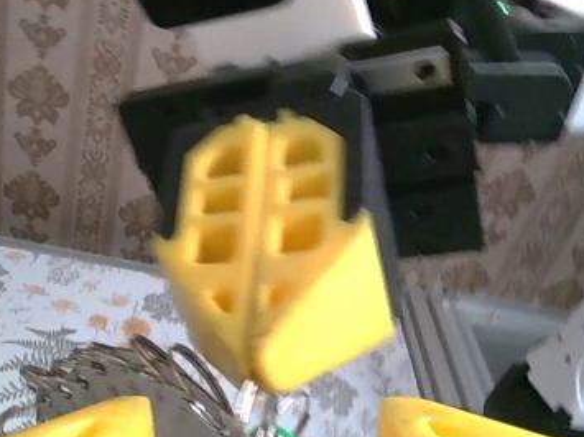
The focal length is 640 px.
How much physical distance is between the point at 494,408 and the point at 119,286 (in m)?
0.402

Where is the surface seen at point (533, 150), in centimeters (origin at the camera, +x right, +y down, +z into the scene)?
(28.3, -8.1, 76.4)

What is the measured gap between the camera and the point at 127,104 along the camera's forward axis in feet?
0.604

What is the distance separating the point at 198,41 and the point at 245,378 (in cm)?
10.0

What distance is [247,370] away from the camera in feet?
0.423

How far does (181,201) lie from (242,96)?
0.042 meters

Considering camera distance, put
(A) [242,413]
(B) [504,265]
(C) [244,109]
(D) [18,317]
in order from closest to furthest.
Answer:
(A) [242,413], (C) [244,109], (D) [18,317], (B) [504,265]

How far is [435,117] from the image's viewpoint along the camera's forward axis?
0.185 metres

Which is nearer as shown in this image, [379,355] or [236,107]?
[236,107]

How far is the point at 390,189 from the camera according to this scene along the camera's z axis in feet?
0.632

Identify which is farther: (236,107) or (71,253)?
(71,253)

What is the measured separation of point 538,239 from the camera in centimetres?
83.3

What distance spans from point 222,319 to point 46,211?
2.319ft

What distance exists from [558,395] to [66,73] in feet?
1.857

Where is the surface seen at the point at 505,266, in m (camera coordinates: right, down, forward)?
(0.278, 0.063, 0.855)

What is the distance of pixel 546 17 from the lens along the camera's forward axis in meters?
0.278

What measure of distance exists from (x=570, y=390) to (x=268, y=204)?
0.427m

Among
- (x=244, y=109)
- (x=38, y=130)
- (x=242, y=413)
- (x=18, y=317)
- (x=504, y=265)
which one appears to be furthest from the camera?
(x=504, y=265)

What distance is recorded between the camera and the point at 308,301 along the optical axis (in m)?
0.130

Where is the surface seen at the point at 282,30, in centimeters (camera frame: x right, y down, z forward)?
(-0.3, -5.3, 17.8)

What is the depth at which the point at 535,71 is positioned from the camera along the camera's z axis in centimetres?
25.1

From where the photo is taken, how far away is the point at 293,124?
6.22 inches

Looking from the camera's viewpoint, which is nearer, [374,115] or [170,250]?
[170,250]
